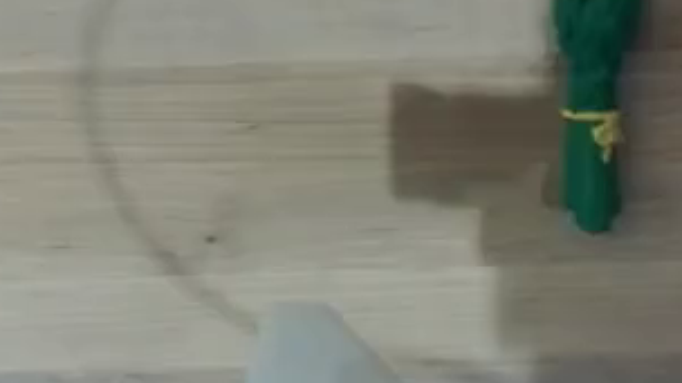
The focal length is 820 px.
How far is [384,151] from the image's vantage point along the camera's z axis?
35.5 centimetres

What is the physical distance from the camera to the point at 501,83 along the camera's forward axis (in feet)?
1.12

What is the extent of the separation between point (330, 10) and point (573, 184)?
4.95 inches

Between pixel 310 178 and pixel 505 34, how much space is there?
0.339 ft

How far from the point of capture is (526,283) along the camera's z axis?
34.8cm

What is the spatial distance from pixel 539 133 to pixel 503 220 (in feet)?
0.13

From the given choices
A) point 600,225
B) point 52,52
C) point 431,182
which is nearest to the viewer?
point 600,225

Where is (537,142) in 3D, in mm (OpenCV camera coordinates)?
(83, -21, 340)

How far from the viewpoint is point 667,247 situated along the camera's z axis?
33.5cm

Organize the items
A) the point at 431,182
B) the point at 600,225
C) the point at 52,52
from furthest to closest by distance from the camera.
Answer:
the point at 52,52
the point at 431,182
the point at 600,225

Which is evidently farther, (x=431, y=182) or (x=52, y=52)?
(x=52, y=52)

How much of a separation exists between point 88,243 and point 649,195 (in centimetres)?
24.6

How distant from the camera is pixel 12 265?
38.9 centimetres

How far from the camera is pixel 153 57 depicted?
371mm

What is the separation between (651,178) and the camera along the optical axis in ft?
1.10

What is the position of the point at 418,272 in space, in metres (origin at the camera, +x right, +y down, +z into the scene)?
(0.034, 0.035, 0.356)

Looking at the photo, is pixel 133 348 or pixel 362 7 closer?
pixel 362 7

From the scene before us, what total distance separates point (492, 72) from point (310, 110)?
0.08m

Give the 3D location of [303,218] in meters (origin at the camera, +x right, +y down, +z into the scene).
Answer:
(-0.015, 0.012, 0.363)

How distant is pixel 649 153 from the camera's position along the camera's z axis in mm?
333

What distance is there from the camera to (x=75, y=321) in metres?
0.39

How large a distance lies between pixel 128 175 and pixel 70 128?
0.03 metres
